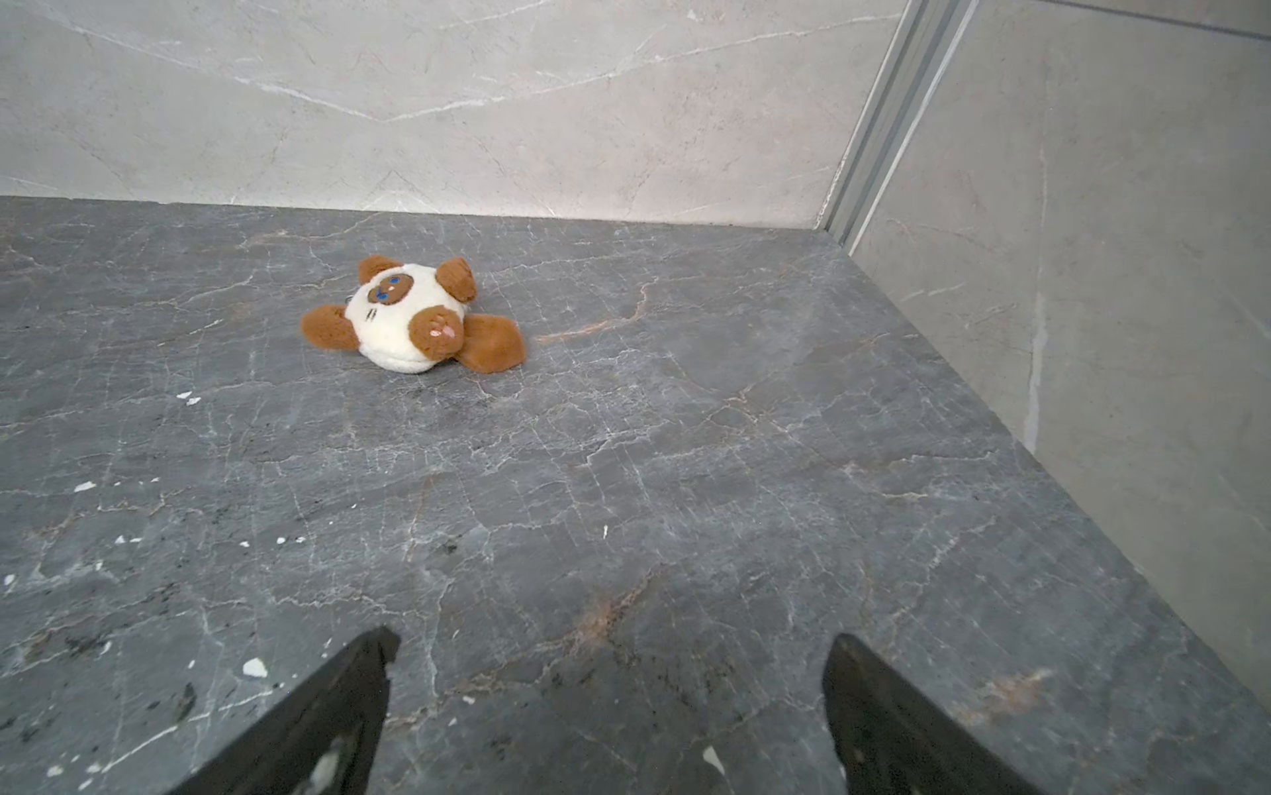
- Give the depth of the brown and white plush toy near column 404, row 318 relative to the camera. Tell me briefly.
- Estimated at 235 mm.
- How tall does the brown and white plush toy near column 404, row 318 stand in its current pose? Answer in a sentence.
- It's 38 mm tall.
